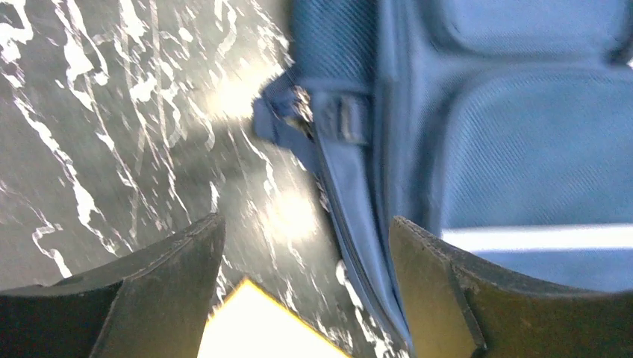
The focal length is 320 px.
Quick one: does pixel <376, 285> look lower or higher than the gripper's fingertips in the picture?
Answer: Lower
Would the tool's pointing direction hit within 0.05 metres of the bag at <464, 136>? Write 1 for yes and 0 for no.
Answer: 0
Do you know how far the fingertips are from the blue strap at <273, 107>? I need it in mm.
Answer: About 146 millimetres
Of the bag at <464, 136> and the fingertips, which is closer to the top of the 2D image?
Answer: The bag at <464, 136>
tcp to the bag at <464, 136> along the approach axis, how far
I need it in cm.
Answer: About 5.5 centimetres
